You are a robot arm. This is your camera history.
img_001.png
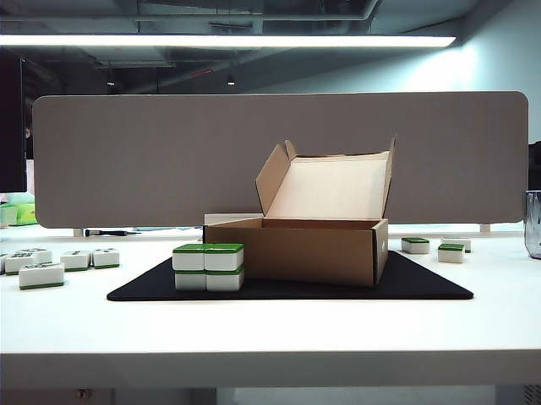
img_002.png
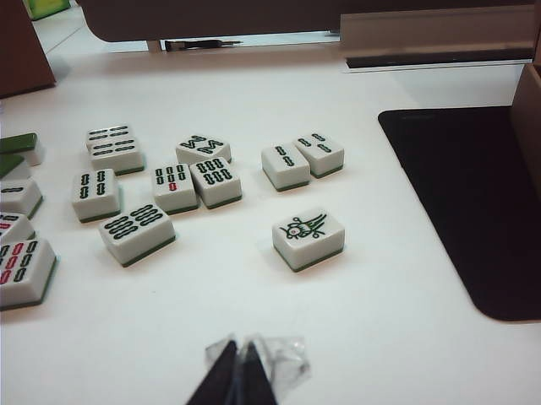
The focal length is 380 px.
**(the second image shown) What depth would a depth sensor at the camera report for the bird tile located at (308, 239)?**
26.0 centimetres.

